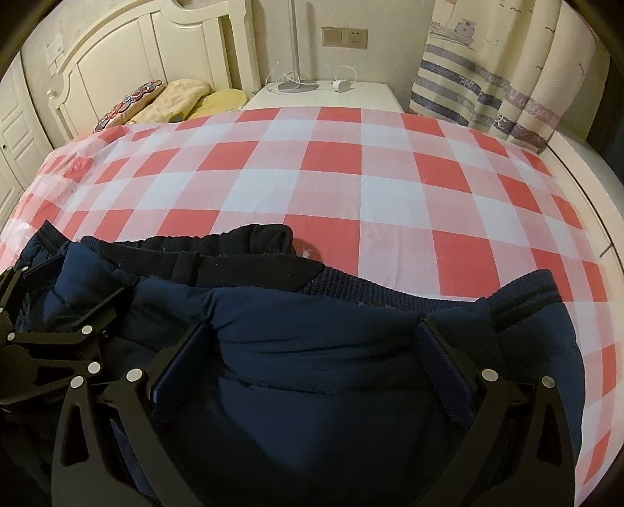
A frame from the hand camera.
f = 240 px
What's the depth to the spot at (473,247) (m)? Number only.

0.156

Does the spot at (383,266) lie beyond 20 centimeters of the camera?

no

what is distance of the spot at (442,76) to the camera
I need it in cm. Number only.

47.0

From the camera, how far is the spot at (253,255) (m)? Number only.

0.134

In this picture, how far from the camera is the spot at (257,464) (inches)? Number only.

2.7

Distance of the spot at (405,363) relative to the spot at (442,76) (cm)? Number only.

75.3

